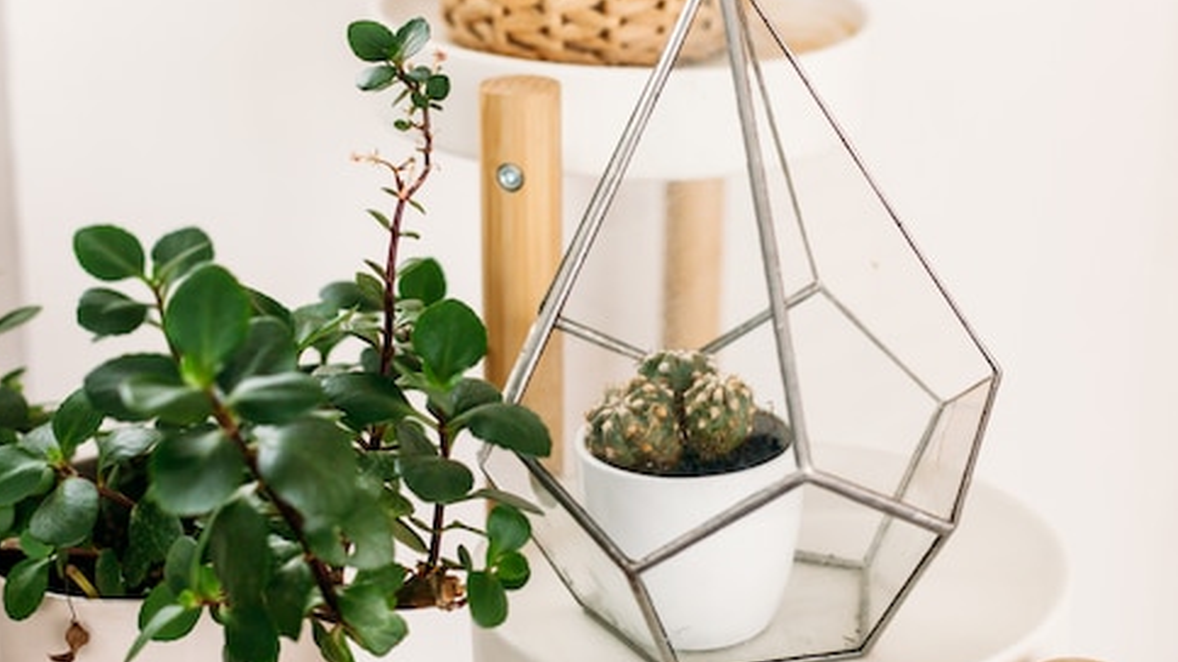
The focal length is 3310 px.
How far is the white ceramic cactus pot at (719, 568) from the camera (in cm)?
118.4
